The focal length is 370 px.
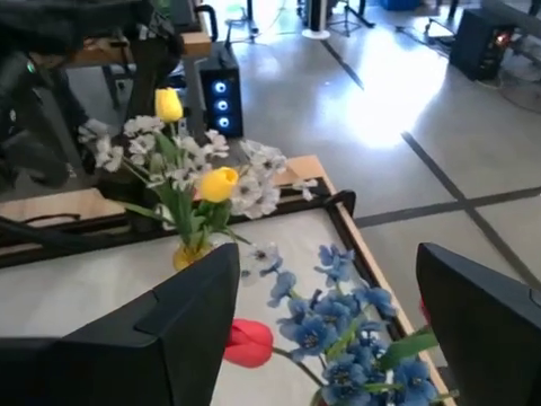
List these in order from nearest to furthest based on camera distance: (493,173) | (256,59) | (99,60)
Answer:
(99,60) < (493,173) < (256,59)

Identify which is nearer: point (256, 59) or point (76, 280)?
point (76, 280)

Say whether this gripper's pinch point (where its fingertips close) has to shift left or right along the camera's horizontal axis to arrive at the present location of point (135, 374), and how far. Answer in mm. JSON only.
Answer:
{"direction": "left", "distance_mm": 39}

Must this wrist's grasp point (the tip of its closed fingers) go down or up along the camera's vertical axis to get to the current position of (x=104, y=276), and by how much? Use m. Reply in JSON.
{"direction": "down", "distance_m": 0.112}

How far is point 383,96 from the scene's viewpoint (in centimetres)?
279.6

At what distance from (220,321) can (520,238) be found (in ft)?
6.85

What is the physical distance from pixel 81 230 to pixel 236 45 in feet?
10.63

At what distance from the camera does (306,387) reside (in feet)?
1.71

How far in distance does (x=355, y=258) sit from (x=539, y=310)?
625mm

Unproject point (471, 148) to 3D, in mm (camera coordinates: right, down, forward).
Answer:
(1327, -361, 2292)

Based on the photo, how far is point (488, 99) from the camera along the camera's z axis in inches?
107.68

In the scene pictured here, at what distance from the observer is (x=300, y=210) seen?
0.78 meters

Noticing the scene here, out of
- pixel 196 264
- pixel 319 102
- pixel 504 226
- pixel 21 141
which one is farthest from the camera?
pixel 319 102

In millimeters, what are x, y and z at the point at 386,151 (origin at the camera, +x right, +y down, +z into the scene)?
(741, -329, 2284)

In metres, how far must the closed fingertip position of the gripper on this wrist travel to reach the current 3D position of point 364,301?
0.18

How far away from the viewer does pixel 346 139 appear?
238.7 cm

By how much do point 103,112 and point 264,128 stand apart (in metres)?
1.06

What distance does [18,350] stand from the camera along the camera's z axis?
0.119 feet

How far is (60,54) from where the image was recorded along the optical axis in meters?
0.44

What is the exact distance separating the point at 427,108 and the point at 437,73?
65.5cm

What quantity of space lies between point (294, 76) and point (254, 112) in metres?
0.67

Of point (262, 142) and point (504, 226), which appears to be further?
point (262, 142)

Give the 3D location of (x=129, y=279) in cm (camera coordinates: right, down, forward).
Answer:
(-24.6, 13.3, 66.6)

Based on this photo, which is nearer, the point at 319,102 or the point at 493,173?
the point at 493,173

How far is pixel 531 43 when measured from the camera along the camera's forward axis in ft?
9.23

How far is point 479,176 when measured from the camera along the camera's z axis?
208.5 centimetres

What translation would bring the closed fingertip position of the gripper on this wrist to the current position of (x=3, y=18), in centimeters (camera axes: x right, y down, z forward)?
(-28.1, -19.9, 27.1)
